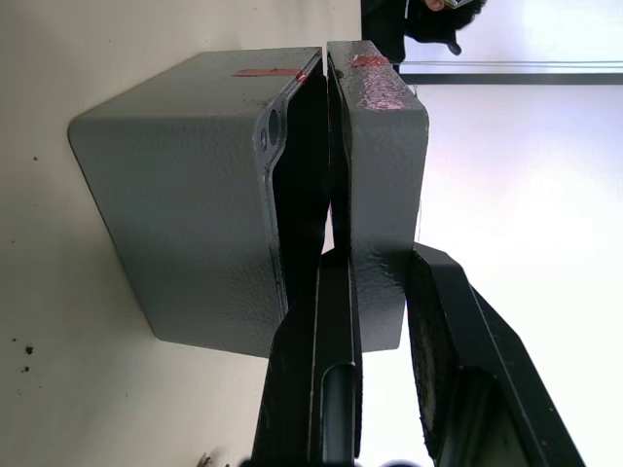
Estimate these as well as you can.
- Between the spot at (429, 426) and the spot at (207, 342), how much farther out is the latter? No need to be exact.
- Around 4 centimetres
- distance camera the spot at (391, 205)
No need to be exact.
- Around 8 centimetres
- What's the 3D distance the lid @ (379, 186) to the spot at (429, 426)? No need to be exact.
- Around 5 centimetres
- How much distance lies between the spot at (397, 203) and the spot at (207, 342), point to point? No need to be exact.
- Around 7 centimetres
- I'd like the distance from the camera to the lid @ (379, 186). No need to be exact.
- Around 8 centimetres
- Measure the spot at (387, 214) to the spot at (63, 341), straight line. No need to be exact.
- Around 7 centimetres
- The spot at (391, 205) from the spot at (30, 407), distance? No need to be exact.
- Around 8 centimetres
- How far does the camera sit from the spot at (387, 214)? No need to be exact.
- Around 8 centimetres
